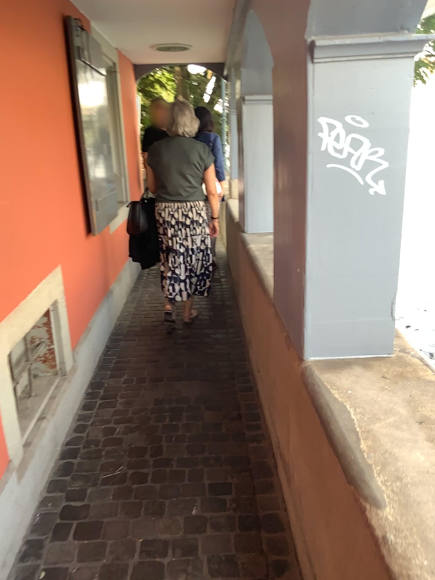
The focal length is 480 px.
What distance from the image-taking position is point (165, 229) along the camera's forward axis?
348 cm

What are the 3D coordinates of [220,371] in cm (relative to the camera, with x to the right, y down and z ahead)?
(2, 55, 303)

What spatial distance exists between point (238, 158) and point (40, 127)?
5.31 feet

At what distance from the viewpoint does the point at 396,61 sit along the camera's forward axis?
50.7 inches

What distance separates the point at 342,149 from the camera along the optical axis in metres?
1.34

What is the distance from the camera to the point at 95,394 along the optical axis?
9.14ft

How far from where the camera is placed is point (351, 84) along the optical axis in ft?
4.31

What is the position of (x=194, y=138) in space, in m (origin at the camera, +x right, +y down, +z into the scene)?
(-0.16, -1.04, 3.45)

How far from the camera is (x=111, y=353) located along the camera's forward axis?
3289mm

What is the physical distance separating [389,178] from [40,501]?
1.79m

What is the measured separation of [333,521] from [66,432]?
1624mm

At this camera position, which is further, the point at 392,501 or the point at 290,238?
the point at 290,238

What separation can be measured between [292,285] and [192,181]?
6.24ft

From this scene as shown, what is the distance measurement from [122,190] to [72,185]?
199cm

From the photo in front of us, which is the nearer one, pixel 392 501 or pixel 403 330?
pixel 392 501

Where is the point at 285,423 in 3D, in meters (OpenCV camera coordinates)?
(0.25, 0.52, 1.78)

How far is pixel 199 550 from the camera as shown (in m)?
1.72

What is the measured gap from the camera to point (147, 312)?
3.98m

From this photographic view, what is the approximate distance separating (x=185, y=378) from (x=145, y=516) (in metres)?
1.12

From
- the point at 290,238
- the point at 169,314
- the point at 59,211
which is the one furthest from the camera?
the point at 169,314

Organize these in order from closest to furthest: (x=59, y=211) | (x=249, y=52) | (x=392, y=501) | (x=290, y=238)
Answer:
(x=392, y=501) → (x=290, y=238) → (x=59, y=211) → (x=249, y=52)

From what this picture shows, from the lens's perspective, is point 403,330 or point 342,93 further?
point 403,330

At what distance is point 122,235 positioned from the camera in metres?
4.33
